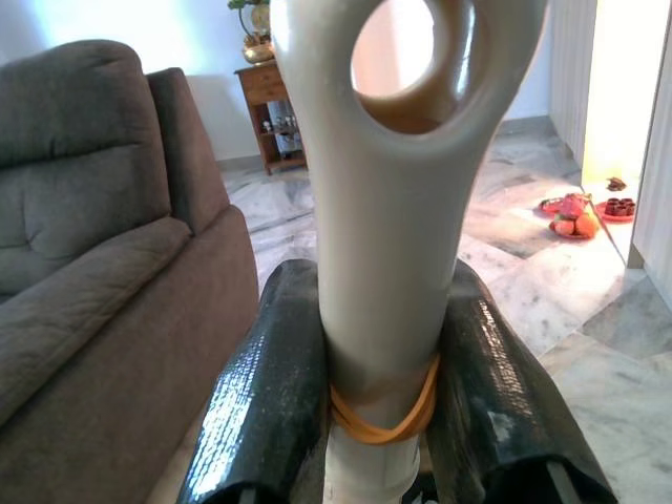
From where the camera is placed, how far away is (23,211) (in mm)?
982

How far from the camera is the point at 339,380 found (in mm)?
70

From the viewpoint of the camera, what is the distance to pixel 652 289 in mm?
1228

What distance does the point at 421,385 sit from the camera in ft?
0.226

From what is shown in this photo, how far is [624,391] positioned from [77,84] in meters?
1.356

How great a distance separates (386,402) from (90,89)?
1.019 meters

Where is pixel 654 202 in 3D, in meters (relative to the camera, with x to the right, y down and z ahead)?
(0.843, -0.127, 1.145)

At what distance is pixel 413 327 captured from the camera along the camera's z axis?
0.063 metres

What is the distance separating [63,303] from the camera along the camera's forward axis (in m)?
0.817

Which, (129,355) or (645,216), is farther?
(645,216)

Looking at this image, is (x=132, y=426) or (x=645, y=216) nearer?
(x=132, y=426)

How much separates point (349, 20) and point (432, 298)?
4.5 centimetres

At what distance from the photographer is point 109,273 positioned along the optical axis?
0.846 meters

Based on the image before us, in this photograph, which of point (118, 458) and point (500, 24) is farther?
point (118, 458)

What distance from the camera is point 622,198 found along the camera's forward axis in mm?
1582

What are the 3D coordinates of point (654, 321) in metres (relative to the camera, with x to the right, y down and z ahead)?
(0.826, 0.190, 1.122)

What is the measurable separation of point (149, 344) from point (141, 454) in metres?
0.217
